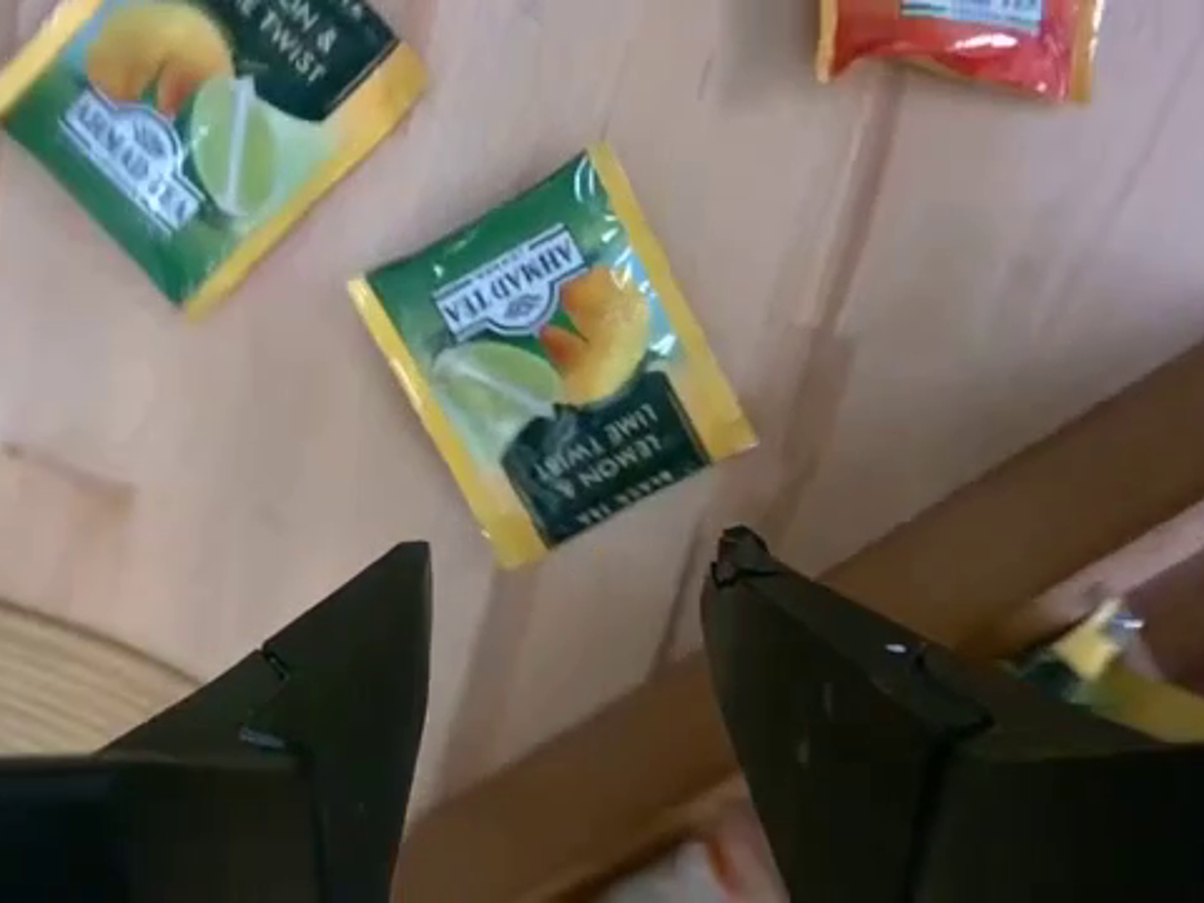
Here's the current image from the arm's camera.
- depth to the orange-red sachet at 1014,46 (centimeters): 17
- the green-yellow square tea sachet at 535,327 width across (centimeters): 6
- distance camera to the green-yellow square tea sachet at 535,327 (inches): 7
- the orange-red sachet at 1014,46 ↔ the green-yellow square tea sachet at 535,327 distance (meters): 0.11
